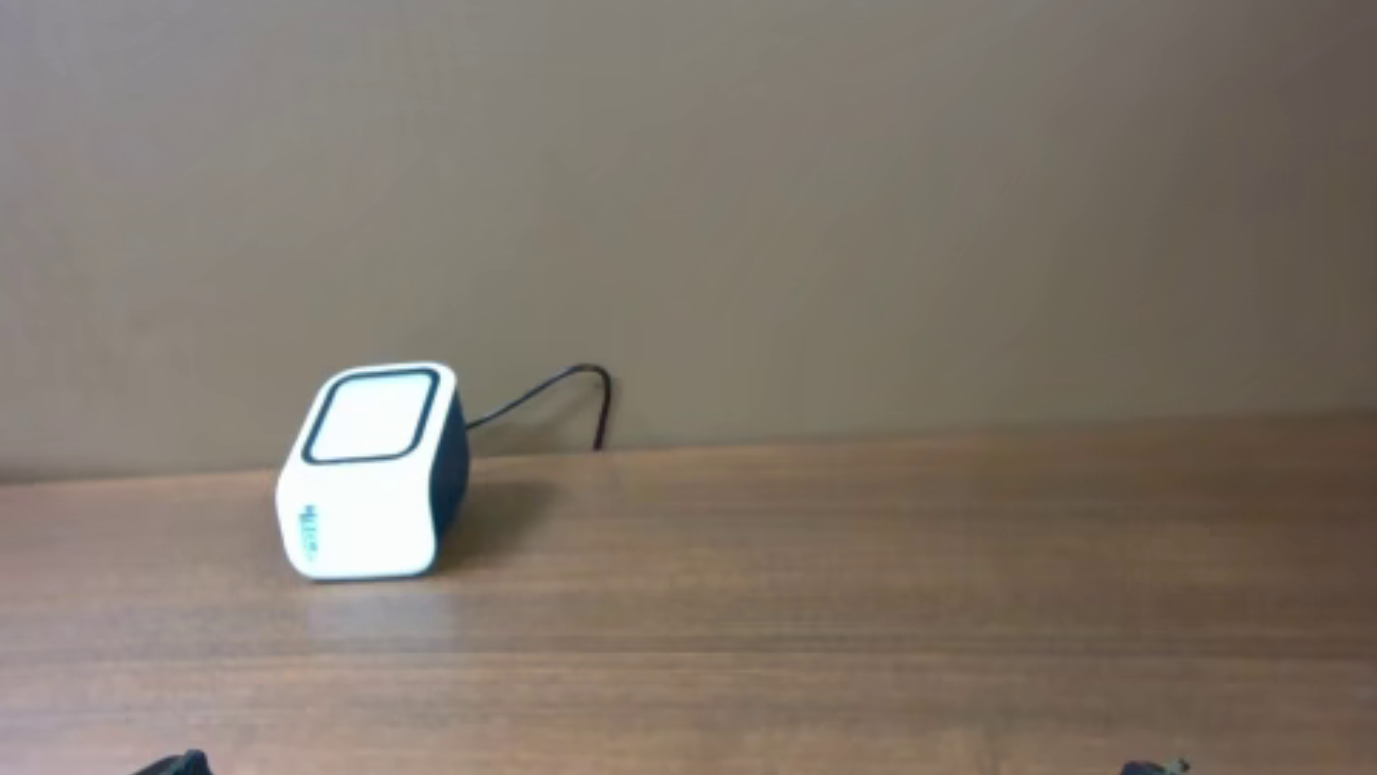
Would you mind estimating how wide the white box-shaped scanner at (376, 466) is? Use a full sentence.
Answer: A grasp on the white box-shaped scanner at (376, 466) requires a jaw opening of about 10.3 centimeters.
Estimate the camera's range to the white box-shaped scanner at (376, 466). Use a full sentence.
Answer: As far as I can tell, the white box-shaped scanner at (376, 466) is 50.1 centimeters from the camera.
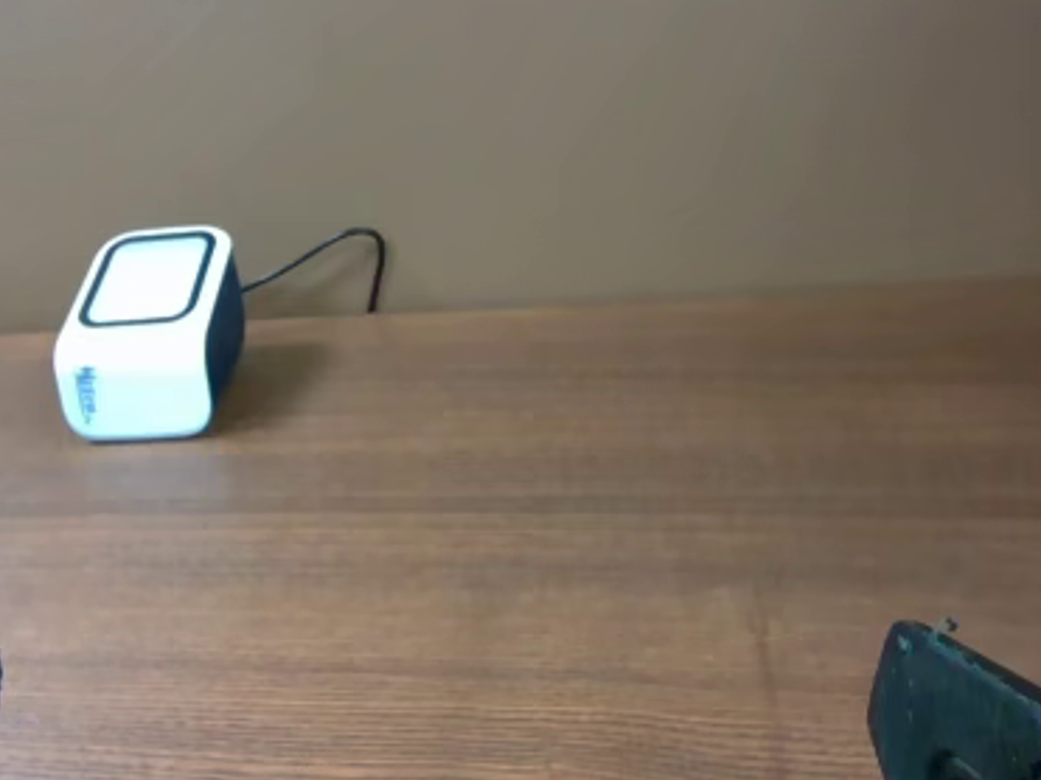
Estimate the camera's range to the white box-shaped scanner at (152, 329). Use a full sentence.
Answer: As far as I can tell, the white box-shaped scanner at (152, 329) is 50.2 centimeters from the camera.
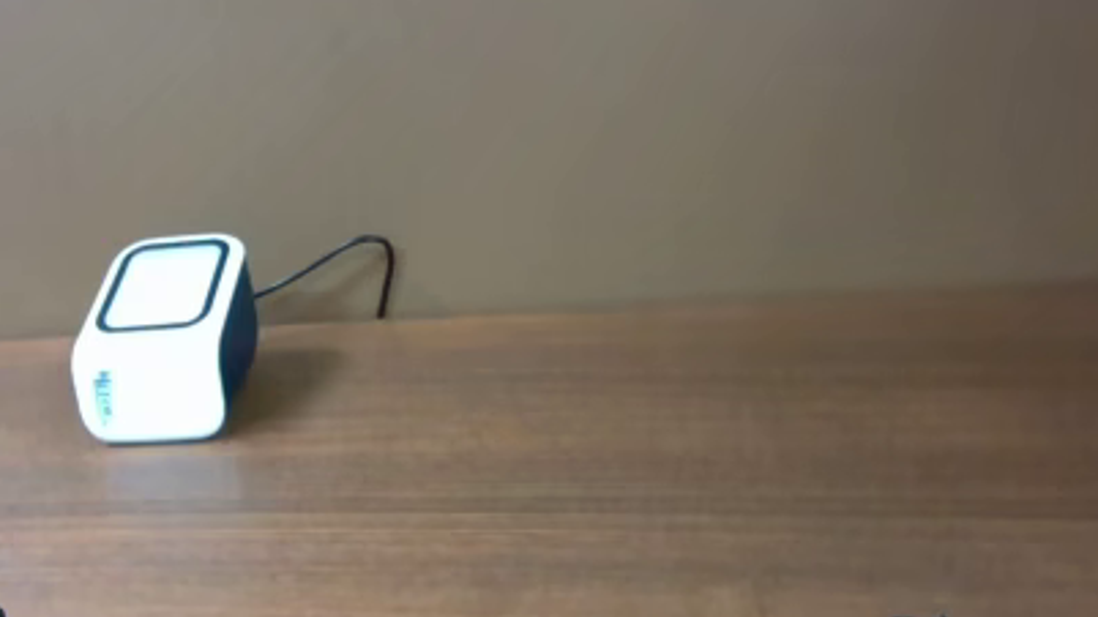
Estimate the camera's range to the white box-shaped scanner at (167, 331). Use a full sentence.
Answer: As far as I can tell, the white box-shaped scanner at (167, 331) is 50.4 centimeters from the camera.
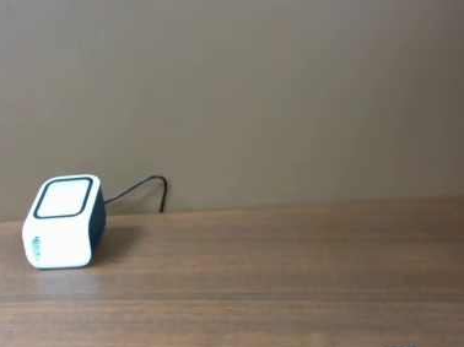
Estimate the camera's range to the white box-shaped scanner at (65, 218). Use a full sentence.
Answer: As far as I can tell, the white box-shaped scanner at (65, 218) is 50.3 centimeters from the camera.
